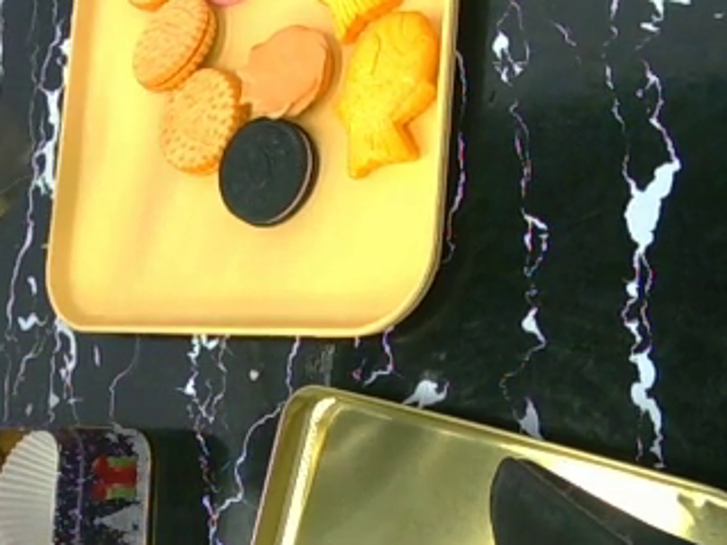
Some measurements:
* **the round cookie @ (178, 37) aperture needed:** 4.9 centimeters
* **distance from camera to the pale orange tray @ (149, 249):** 43.1 centimeters
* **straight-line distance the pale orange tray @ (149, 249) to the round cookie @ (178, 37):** 9.9 centimeters
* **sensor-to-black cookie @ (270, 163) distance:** 37.5 centimeters
